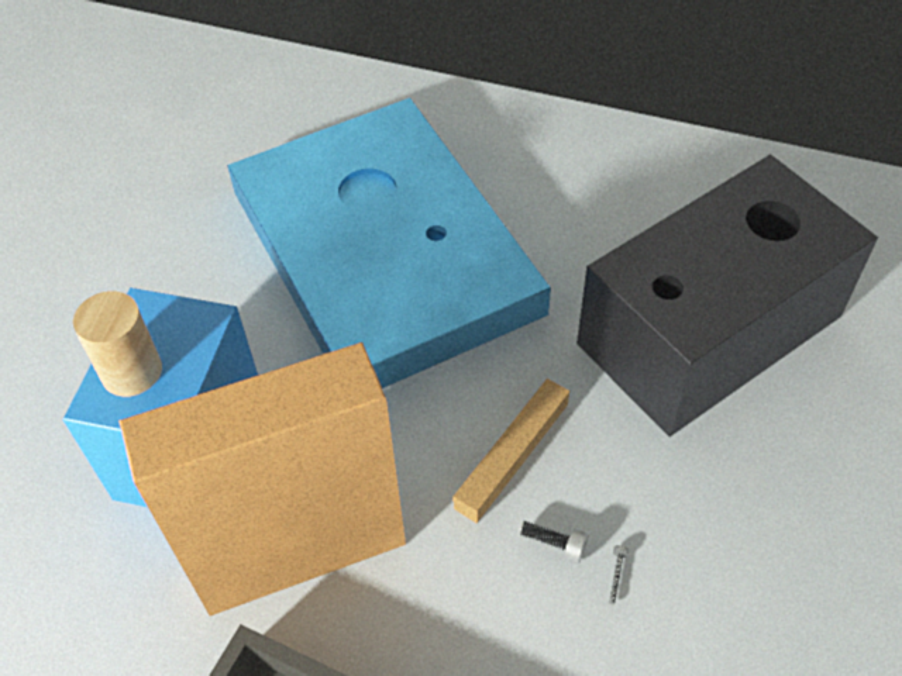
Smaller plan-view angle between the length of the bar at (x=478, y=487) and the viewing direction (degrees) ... 38
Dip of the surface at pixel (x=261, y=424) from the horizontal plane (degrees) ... 0
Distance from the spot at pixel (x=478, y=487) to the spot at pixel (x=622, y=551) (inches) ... 2.8
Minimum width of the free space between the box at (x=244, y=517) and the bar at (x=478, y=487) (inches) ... 1.1
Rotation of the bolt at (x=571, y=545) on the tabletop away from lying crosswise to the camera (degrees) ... 21
